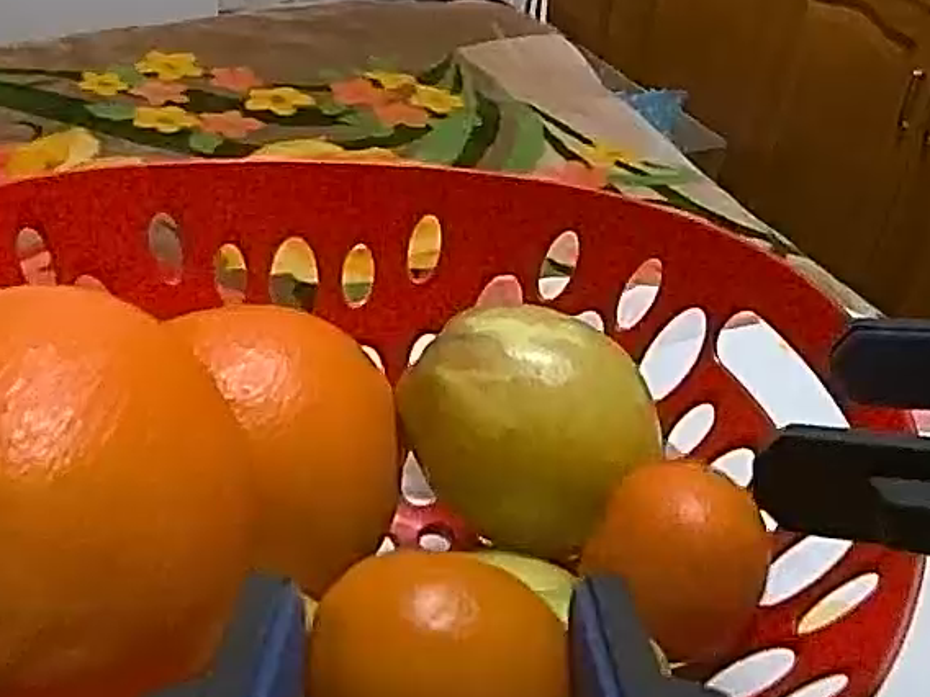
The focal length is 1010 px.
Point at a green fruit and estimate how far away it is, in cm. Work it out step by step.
Pixel: (529, 411)
Edge pixels: (452, 506), (601, 334)
Apparent size = √((601 - 452)² + (506 - 334)²) = 228 px
True size ≈ 5.6 cm
Depth = focal length × true size / apparent size = 1010 × 5.6 / 228 = 24.8 cm
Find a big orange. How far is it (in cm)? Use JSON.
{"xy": [38, 508], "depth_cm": 13.3}
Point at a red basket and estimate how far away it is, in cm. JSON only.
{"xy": [174, 241], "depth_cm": 30.9}
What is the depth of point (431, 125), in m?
1.211
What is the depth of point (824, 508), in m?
0.153
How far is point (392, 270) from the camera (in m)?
0.309
